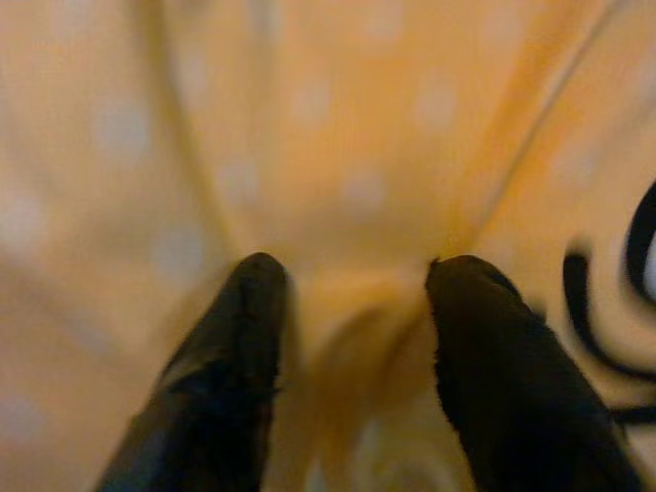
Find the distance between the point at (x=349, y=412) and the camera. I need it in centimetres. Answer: 10.5
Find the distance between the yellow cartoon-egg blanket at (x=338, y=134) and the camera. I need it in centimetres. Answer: 9.3
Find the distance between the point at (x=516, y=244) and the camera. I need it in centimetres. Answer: 10.1
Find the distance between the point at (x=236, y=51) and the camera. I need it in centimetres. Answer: 8.9
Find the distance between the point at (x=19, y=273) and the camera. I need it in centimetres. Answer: 8.5
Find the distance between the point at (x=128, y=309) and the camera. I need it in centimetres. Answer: 9.3
